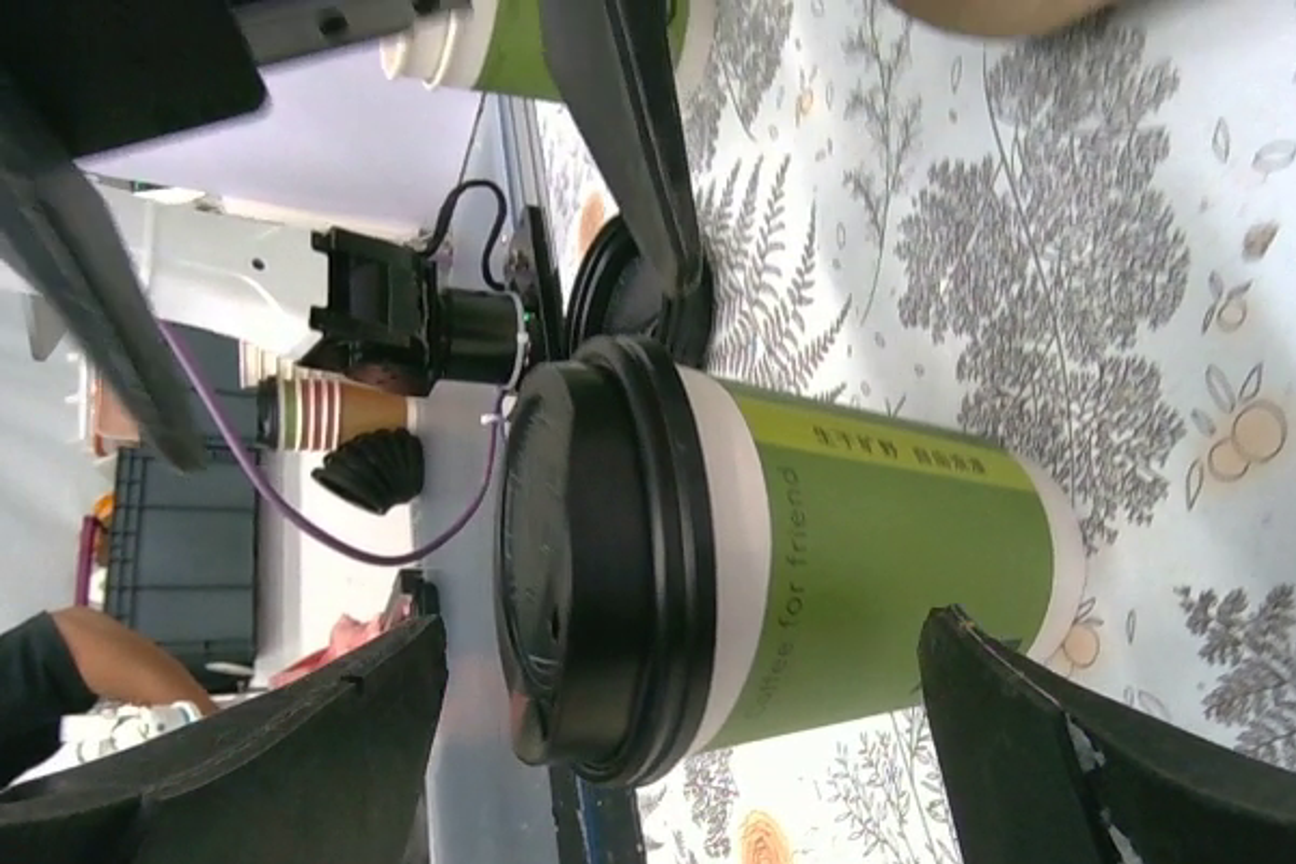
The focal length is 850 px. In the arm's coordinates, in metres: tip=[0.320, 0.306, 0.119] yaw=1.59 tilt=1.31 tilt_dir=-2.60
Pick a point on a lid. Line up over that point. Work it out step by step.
Lid: pixel (607, 537)
Where the gripper would land: (682, 635)
Offset right in the picture ≈ 0.008 m, ignoring height (the point only appears left of the landing spot because of the viewpoint)
Offset up in the picture ≈ 0.016 m
Picture right, in the arm's axes = (cos(yaw), sin(yaw)) = (cos(1.59), sin(1.59)) = (-0.019, 1.000)
Picture up, in the arm's axes = (-sin(yaw), cos(yaw)) = (-1.000, -0.019)
Move = offset right * picture right + offset up * picture up = 0.008 * (-0.019, 1.000) + 0.016 * (-1.000, -0.019) = (-0.016, 0.008) m
Goal = tip + move = (0.320, 0.306) + (-0.016, 0.008) = (0.304, 0.314) m
Length of the move = sqrt((-0.016)^2 + 0.008^2) = 0.018 m
Lined up before the move (within 0.02 m)? 0.018 < 0.02, so yes
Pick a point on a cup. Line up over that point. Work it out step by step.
Cup: pixel (725, 561)
Where the gripper would land: (682, 635)
Offset right in the picture ≈ 0.013 m
Offset up in the picture ≈ 0.012 m
Picture right, in the arm's axes = (cos(yaw), sin(yaw)) = (cos(1.59), sin(1.59)) = (-0.019, 1.000)
Picture up, in the arm's axes = (-sin(yaw), cos(yaw)) = (-1.000, -0.019)
Move = offset right * picture right + offset up * picture up = 0.013 * (-0.019, 1.000) + 0.012 * (-1.000, -0.019) = (-0.012, 0.013) m
Goal = tip + move = (0.320, 0.306) + (-0.012, 0.013) = (0.308, 0.319) m
Length of the move = sqrt((-0.012)^2 + 0.013^2) = 0.018 m
Lined up before the move (within 0.02 m)? 0.018 < 0.02, so yes
